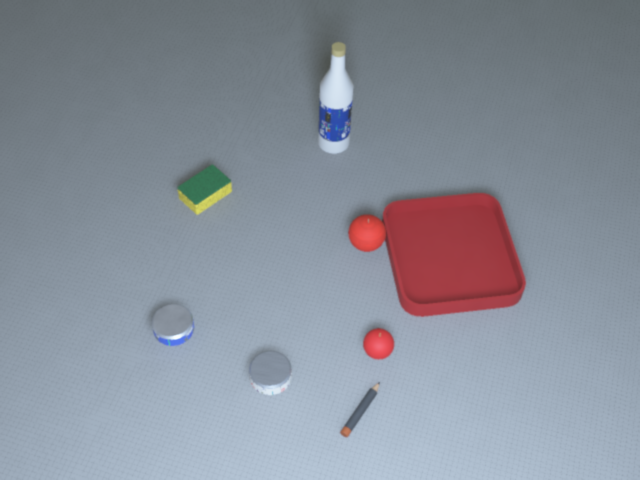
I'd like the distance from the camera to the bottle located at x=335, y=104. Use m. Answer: 2.10 m
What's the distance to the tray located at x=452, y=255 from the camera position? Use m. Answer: 2.05 m
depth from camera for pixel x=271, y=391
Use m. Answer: 1.82 m
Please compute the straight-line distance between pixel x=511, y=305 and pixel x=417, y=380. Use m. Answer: 0.28 m
